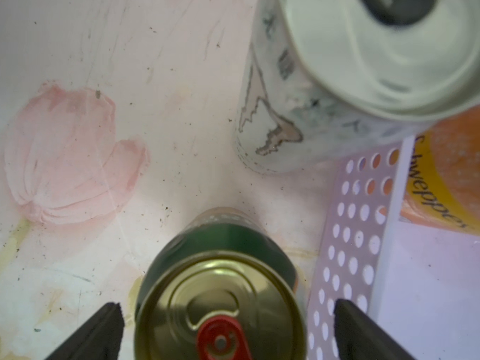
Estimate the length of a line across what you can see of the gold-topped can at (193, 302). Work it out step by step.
Actual size ≈ 5.1 cm
Edge pixels: (136, 302), (298, 302)
Size in the image = 298 - 136 = 162 px
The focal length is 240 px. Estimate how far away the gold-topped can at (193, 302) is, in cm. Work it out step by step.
Depth = focal length · actual size / size in the image = 240 · 5.1 / 162 = 7.6 cm
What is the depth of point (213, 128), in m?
0.194
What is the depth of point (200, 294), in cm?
7.6
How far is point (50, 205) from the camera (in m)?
0.189
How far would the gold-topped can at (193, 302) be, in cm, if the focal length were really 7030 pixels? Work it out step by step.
Depth = focal length · actual size / size in the image = 7030 · 5.1 / 162 = 221.3 cm
